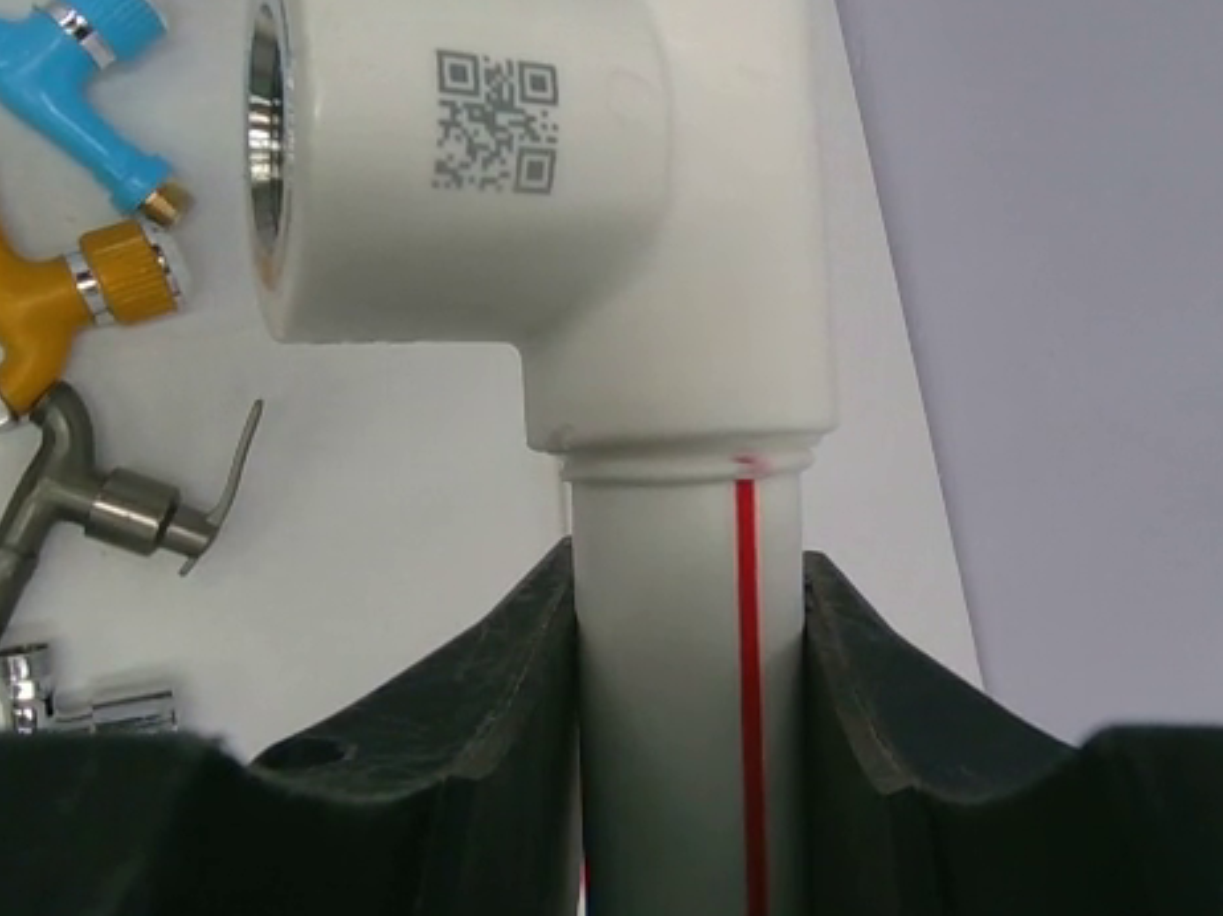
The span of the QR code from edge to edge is 10 millimeters.
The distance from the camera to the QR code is 86 millimeters.
